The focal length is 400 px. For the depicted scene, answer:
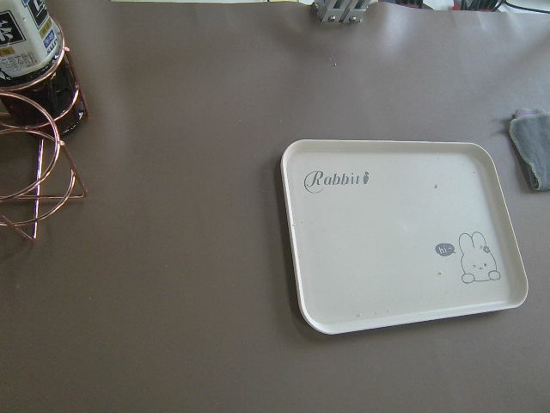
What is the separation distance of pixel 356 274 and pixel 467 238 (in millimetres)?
167

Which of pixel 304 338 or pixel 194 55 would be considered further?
pixel 194 55

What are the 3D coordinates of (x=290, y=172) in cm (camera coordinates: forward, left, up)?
(46.5, -1.8, 4.2)

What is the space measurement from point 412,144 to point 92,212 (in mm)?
391

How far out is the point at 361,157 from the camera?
50.0 centimetres

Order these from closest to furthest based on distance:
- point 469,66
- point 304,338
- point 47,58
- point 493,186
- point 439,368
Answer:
point 47,58, point 304,338, point 439,368, point 493,186, point 469,66

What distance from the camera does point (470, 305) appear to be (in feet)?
1.575

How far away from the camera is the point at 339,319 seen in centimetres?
43.0

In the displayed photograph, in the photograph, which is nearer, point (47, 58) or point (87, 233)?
point (47, 58)

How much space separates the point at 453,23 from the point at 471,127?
18.3 centimetres

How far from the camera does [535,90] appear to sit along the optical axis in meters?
0.634

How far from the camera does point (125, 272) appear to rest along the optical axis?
1.263ft

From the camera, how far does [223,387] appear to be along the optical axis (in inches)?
14.92

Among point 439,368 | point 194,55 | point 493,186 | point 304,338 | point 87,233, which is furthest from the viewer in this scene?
point 493,186

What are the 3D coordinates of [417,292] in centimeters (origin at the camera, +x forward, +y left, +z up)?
(46.6, -16.5, -9.7)

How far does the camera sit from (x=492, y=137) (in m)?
0.576

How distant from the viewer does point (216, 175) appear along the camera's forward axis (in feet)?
1.444

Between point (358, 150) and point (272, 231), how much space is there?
157mm

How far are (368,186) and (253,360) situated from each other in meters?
0.243

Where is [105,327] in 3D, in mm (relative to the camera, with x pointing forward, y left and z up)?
(366, 156, -109)

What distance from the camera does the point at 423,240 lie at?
1.605 feet

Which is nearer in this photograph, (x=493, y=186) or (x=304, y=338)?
(x=304, y=338)

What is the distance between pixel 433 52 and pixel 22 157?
553mm
